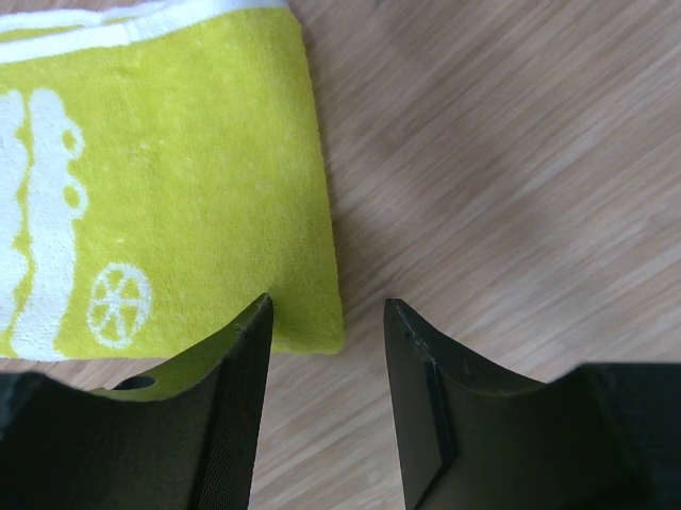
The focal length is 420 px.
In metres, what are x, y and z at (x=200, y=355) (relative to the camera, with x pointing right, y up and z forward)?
(-0.031, -0.022, 0.092)

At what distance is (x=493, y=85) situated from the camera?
133mm

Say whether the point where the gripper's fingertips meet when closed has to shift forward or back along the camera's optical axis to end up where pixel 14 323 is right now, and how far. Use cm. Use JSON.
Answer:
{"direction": "forward", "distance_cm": 2.0}

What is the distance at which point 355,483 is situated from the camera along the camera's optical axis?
169mm

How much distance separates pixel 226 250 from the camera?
14.8 centimetres

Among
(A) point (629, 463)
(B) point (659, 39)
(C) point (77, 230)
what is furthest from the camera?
(C) point (77, 230)

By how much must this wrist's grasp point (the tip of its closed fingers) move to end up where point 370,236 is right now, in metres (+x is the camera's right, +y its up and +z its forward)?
(0.014, 0.026, 0.001)

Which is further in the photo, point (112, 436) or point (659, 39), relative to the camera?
point (659, 39)

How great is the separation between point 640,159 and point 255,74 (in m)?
0.121

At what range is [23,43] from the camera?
0.151 meters

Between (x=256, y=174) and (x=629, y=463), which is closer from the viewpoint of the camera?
(x=629, y=463)

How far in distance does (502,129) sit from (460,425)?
0.103m

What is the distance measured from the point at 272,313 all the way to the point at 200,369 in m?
0.064

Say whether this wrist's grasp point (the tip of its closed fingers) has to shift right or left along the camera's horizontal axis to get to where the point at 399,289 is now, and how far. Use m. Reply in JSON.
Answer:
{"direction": "right", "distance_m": 0.024}

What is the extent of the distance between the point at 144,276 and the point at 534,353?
0.475 ft

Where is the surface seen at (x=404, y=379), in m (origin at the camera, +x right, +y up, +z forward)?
(0.017, -0.032, 0.110)

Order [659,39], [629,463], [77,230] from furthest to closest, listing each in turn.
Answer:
[77,230], [659,39], [629,463]

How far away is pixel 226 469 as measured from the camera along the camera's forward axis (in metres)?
0.085

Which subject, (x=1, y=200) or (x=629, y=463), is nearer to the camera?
(x=629, y=463)

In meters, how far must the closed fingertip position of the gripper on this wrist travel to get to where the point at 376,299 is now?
0.017

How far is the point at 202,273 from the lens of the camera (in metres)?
0.151

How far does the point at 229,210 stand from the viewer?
147 millimetres

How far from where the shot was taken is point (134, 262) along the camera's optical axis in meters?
0.158

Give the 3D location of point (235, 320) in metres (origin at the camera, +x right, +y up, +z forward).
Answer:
(-0.030, -0.018, 0.119)

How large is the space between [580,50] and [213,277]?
0.141 m

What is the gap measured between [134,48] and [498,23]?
120mm

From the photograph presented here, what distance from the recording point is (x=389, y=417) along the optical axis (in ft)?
0.527
